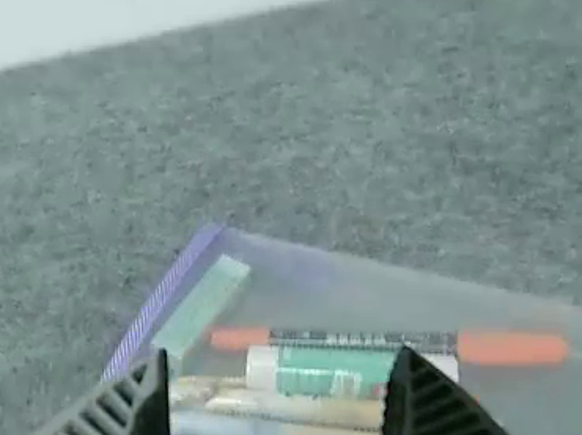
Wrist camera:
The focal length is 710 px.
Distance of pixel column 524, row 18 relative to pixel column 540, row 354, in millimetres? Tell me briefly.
Roughly 283 mm in a straight line.
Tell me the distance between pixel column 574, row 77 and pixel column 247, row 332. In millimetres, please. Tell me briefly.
About 266 mm.
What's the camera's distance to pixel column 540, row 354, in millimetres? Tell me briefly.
The camera is 295 mm from pixel column 540, row 354.
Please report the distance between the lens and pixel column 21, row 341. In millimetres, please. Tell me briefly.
Roughly 312 mm from the viewpoint.
